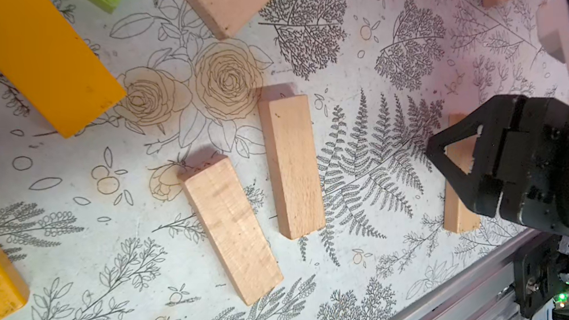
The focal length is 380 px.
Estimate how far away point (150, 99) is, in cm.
18.2
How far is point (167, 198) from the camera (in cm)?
19.0
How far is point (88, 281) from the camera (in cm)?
17.4
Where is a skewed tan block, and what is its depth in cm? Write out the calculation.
Position in the image: (214, 188)
Edge pixels: (204, 169), (266, 292)
Apparent span = √((266 − 204)² + (292 − 169)²) = 138 px
True span ≈ 7.3 cm
Distance = focal length × true span / apparent span = 380 × 7.3 / 138 = 20.1 cm
